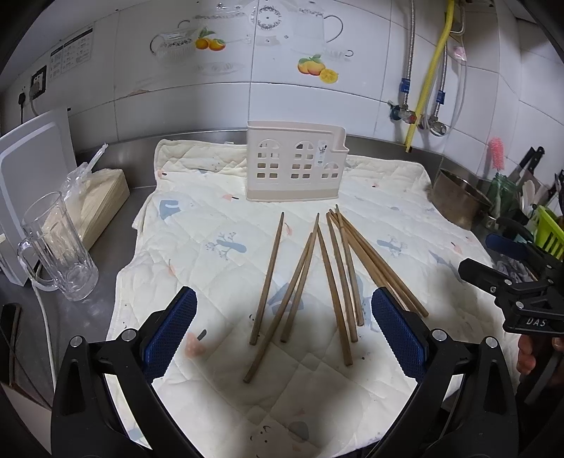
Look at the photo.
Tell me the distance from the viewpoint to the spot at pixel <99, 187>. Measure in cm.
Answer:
31.4 cm
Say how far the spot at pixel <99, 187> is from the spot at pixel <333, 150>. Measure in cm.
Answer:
47.3 cm
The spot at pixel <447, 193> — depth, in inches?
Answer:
16.5 in
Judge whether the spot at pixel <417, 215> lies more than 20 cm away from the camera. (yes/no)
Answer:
yes
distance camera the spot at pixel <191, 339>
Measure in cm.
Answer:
18.6 cm
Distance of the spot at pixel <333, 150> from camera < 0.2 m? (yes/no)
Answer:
no
